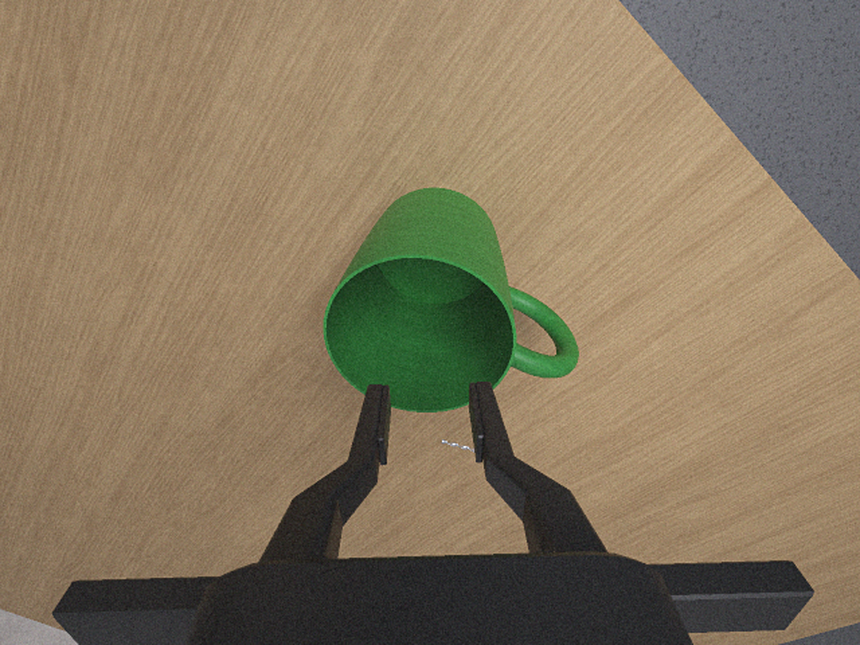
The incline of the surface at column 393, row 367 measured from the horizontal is 89°.
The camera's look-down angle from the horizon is 56°.
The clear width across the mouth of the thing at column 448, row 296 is 0.071 metres.
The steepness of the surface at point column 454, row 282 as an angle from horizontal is 0°.
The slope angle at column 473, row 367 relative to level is 89°.
